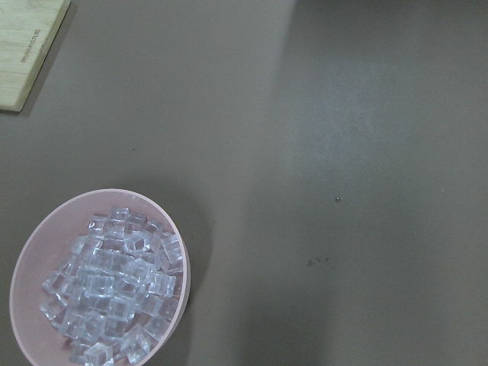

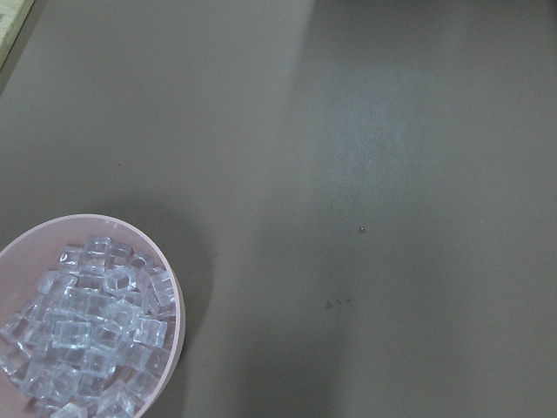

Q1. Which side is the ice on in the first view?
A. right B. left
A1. B.

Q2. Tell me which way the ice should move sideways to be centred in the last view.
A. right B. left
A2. A.

